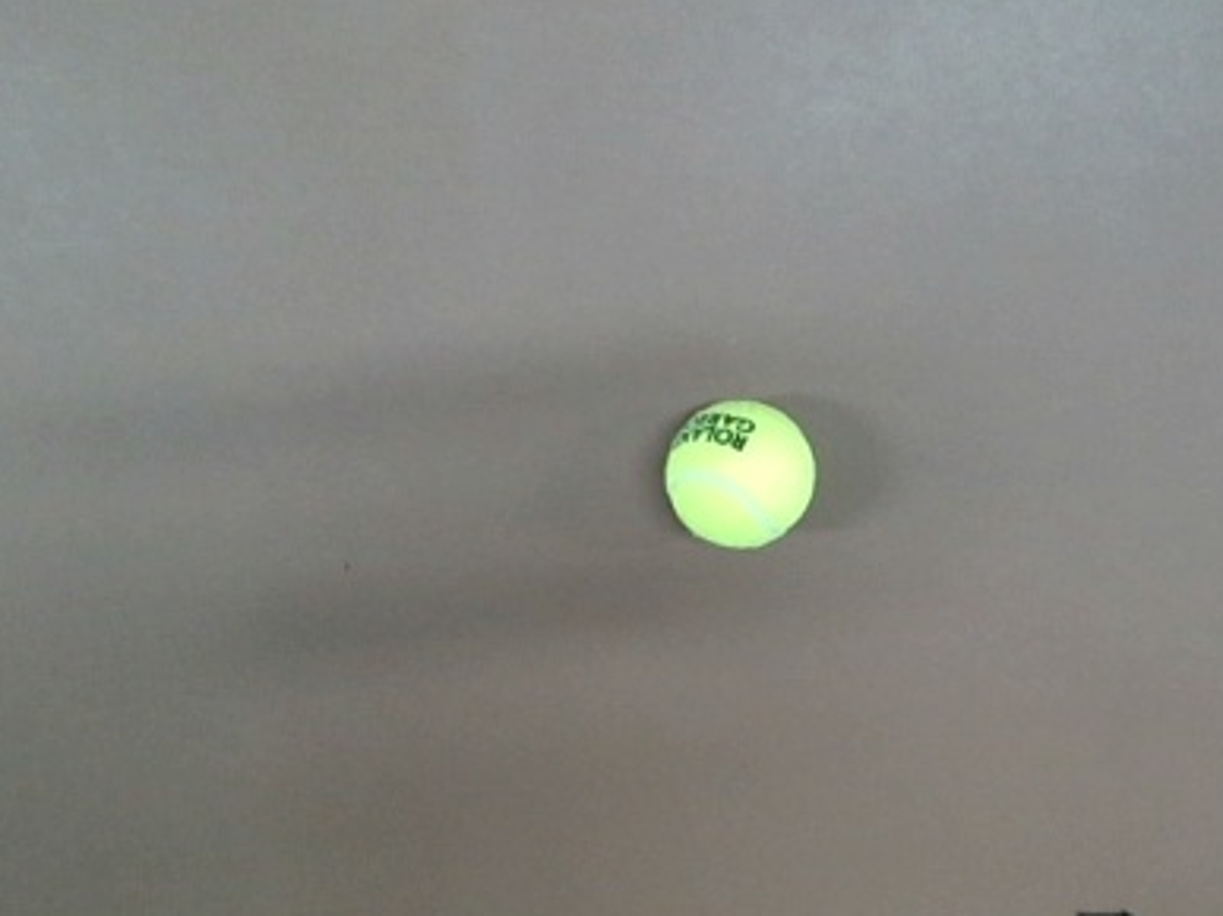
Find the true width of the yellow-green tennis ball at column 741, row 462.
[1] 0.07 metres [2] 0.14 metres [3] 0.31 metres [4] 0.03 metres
[1] 0.07 metres
